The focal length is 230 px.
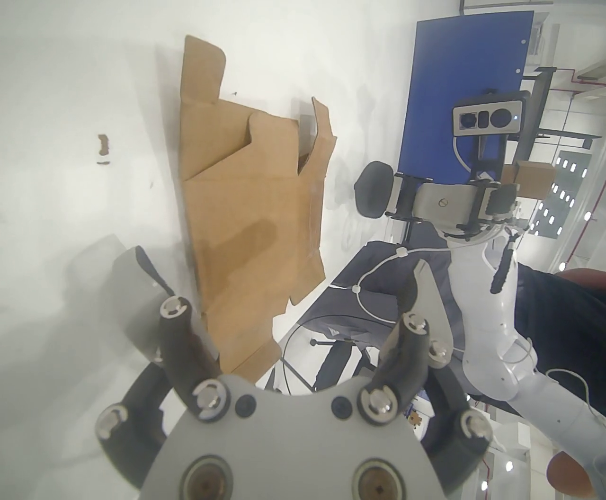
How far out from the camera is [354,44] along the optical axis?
0.21 m

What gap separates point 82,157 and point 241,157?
6.9 centimetres

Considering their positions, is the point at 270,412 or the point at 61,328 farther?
the point at 61,328

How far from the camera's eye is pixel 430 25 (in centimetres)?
38.7

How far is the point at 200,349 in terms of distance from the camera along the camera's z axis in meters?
0.07

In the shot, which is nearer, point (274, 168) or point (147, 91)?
point (147, 91)

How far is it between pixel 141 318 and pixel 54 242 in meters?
0.04

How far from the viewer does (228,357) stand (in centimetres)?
17.1

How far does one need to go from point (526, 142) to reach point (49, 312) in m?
2.21

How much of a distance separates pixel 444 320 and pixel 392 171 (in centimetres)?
18.7

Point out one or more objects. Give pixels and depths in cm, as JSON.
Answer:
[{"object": "carton", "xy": [246, 204], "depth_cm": 13.8}]

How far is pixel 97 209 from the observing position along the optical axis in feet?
0.28

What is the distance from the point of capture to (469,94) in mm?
412

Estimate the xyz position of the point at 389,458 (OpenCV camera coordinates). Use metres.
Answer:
(0.021, 0.047, 0.048)

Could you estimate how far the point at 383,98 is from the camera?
0.31m

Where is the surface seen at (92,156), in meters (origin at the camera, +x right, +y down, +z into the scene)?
(-0.075, -0.035, 0.080)

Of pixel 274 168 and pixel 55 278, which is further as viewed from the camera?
pixel 274 168

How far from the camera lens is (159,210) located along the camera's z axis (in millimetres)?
106
